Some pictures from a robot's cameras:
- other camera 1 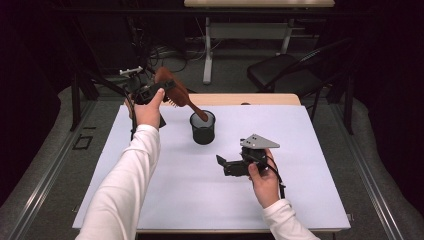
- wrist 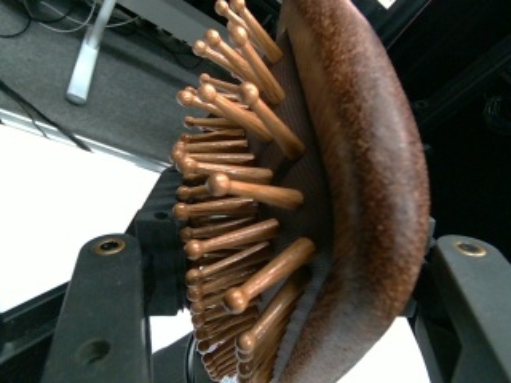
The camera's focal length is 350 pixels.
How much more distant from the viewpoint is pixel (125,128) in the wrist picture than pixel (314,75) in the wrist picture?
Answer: Around 1.289 m
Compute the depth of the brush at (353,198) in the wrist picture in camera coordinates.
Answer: Around 0.060 m
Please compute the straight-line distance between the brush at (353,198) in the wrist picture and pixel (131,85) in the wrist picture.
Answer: Around 1.643 m
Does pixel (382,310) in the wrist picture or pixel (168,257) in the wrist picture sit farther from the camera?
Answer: Pixel (168,257) in the wrist picture
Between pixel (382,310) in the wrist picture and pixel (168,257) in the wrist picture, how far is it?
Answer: Around 0.049 m
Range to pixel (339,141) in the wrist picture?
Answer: Around 0.062 m
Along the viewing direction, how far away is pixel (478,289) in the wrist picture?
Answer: Around 0.065 m
